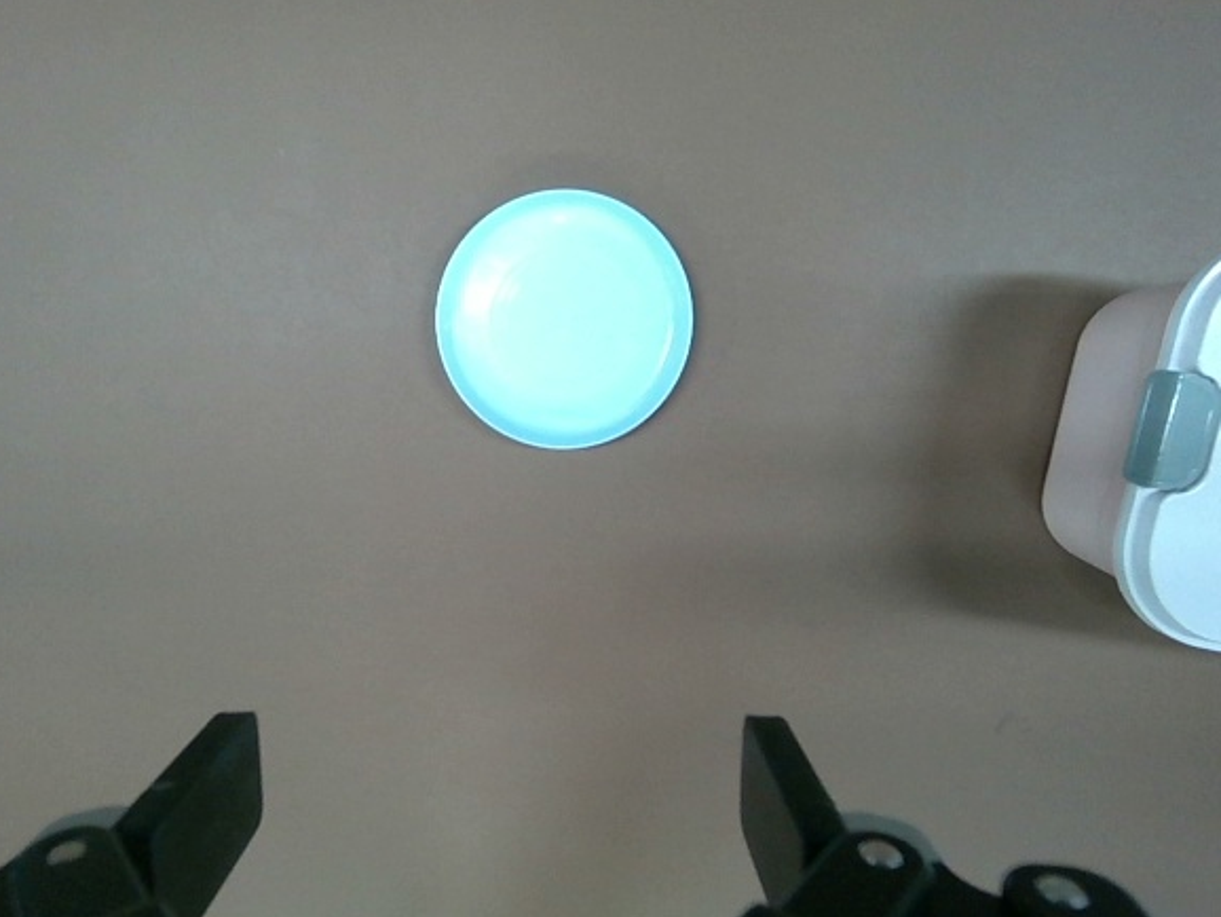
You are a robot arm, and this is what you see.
The width across the light blue plate at [567, 315] works out to 19 cm.
